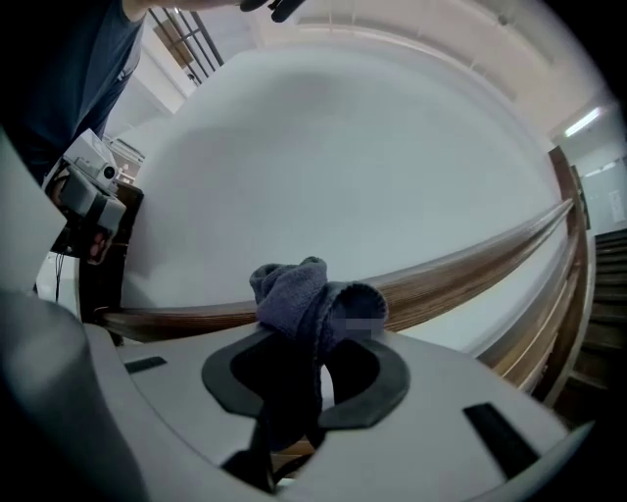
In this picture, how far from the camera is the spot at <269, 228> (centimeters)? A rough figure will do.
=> 24cm.
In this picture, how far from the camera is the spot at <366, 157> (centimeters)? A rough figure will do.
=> 24cm.
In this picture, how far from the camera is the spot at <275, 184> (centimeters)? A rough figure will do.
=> 24cm.
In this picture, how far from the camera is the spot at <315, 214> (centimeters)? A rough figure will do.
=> 24cm.
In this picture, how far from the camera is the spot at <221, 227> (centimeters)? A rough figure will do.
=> 24cm.
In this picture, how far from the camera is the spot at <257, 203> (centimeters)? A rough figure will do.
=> 24cm.
